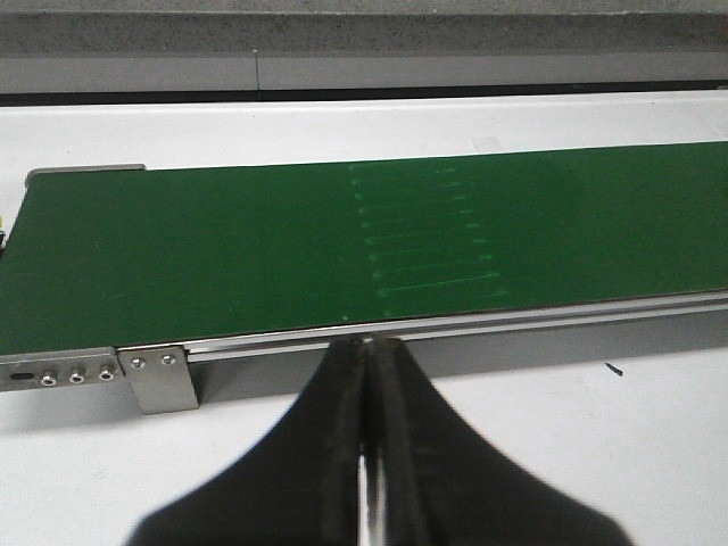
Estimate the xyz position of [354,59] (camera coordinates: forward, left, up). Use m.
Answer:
(0.594, 0.011, 0.201)

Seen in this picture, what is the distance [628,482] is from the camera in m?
0.350

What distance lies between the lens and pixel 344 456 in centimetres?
6.9

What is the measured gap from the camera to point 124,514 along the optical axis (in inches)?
12.48

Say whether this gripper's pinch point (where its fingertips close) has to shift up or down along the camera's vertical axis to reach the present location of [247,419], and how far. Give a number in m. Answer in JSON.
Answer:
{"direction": "down", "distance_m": 0.075}

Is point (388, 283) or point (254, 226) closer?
point (388, 283)

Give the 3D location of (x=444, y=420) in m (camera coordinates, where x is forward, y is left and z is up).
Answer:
(0.080, -0.011, -0.024)

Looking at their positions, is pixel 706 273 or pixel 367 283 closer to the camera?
pixel 367 283

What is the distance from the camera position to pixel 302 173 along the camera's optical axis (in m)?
0.419

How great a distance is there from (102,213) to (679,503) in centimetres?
40.8

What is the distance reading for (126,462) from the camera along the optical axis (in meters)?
0.336

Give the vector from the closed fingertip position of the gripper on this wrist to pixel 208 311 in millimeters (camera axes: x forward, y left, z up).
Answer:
(211, 90, -3)

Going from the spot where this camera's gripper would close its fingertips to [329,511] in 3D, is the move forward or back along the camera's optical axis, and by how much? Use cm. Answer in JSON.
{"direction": "back", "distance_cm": 6.1}

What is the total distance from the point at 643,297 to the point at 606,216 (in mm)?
74

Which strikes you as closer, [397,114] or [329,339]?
[329,339]

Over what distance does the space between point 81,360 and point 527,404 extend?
277mm

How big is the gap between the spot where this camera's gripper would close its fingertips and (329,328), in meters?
0.211

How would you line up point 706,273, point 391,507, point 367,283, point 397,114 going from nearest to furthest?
point 391,507 → point 367,283 → point 706,273 → point 397,114

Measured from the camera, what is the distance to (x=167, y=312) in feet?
1.065

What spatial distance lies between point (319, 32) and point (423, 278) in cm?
31.2

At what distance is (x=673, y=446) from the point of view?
368 millimetres

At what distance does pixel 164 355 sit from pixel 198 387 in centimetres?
6.6

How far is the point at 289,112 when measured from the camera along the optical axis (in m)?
0.596

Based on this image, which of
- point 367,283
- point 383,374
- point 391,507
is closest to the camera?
point 391,507

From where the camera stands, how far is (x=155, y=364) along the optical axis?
0.318 meters

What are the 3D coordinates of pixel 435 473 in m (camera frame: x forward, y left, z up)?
(0.065, -0.008, -0.026)

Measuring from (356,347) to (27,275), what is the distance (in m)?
0.304
